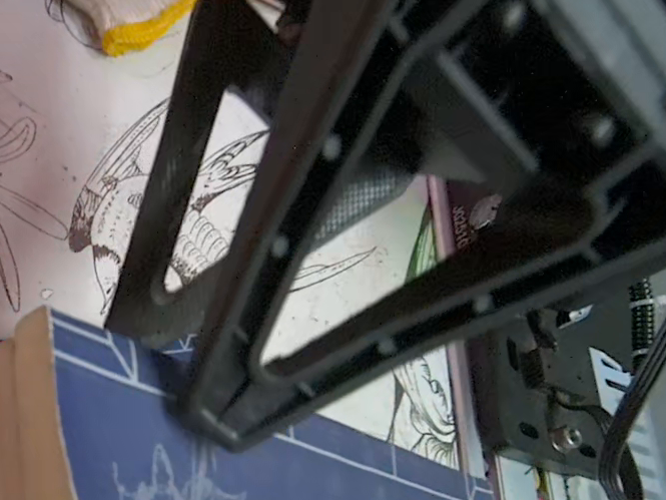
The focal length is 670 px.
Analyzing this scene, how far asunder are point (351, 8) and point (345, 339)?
4.7 cm

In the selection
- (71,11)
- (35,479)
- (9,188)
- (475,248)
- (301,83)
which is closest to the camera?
(35,479)

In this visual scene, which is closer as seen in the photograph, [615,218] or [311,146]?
[311,146]

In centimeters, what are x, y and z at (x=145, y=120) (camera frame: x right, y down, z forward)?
(-8.1, -5.4, 29.8)

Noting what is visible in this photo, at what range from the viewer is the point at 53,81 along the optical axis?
0.903 ft

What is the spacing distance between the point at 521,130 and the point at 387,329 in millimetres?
33

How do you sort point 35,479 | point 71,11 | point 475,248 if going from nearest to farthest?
1. point 35,479
2. point 475,248
3. point 71,11

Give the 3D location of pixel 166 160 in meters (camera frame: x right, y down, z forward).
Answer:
(-0.039, -0.020, 0.162)

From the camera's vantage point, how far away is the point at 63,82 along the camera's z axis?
279mm

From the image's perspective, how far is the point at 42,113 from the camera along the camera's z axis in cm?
26.4

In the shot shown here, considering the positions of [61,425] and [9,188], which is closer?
[61,425]

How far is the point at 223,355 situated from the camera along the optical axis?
0.11 metres

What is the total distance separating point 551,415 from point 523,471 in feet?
0.10

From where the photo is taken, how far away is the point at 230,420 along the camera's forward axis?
0.12 m

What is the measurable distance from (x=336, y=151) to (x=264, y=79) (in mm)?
68

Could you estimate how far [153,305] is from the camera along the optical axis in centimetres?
16.2

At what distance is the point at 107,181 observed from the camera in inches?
10.59

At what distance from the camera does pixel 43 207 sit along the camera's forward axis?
243 mm

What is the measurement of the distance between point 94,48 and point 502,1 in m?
0.24

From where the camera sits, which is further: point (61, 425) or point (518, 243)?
point (518, 243)

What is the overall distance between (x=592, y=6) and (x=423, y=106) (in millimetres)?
23

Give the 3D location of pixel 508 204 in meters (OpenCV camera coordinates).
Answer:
(0.026, -0.006, 0.131)

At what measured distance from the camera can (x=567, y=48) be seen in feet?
0.36
